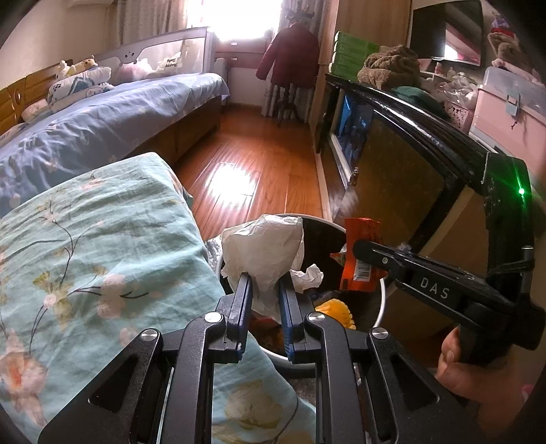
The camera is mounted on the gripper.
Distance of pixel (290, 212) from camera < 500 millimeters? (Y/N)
N
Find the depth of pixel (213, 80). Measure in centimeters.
The depth is 127.0 centimeters.
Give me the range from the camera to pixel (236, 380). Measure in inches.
It's about 4.5 inches away.
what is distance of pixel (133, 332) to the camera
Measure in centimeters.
Approximately 12.5 centimeters.
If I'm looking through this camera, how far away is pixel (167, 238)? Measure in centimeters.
19.5 centimeters or so.
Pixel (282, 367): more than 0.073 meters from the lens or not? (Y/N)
Y
